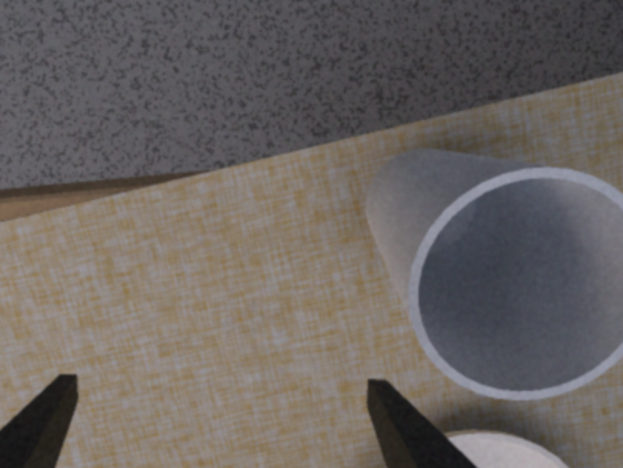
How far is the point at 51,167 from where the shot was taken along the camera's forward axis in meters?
1.09

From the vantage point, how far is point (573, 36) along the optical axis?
115.3 centimetres

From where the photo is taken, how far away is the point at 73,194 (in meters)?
0.30

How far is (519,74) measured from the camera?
115.8cm

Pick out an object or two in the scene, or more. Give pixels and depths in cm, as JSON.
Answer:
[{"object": "cup", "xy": [513, 268], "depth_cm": 28.0}]

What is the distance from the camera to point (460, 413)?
0.35 m

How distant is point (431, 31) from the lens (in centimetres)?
111.9

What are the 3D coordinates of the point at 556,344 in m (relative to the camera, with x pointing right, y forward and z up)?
(0.078, 0.240, -0.035)

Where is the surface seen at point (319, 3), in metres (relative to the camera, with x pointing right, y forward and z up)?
(0.010, 1.082, 0.363)

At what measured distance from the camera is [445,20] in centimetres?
111.8

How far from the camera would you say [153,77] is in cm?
107.5
